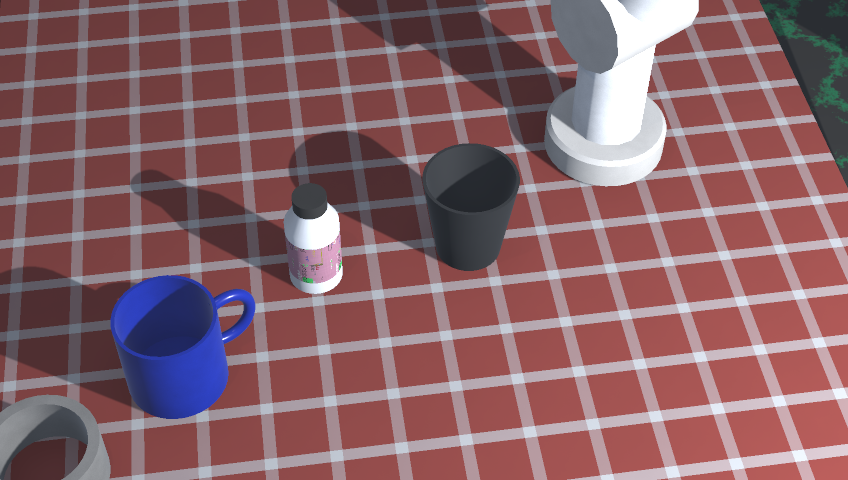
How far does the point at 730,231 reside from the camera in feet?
4.086

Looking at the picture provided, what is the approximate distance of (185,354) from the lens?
3.446ft

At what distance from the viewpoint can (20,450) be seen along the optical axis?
3.577 feet

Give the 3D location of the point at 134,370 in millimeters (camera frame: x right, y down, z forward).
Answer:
(-231, 104, 1068)

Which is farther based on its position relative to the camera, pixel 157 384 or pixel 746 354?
pixel 746 354

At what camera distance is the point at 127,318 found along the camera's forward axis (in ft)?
3.618

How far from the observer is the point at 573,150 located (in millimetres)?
1263

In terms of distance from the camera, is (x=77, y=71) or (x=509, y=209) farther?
(x=77, y=71)

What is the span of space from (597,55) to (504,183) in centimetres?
13.9

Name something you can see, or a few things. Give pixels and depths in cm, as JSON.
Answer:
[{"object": "cup", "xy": [470, 190], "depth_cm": 122.2}]

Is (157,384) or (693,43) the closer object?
(157,384)

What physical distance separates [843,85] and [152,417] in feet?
5.596

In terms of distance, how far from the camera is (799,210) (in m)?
1.263

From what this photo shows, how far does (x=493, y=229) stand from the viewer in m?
1.164

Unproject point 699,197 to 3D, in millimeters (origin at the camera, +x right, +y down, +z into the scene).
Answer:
(262, -40, 1273)

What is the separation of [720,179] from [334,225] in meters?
0.391

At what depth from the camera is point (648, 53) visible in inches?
46.94

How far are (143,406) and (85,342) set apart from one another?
0.307 ft
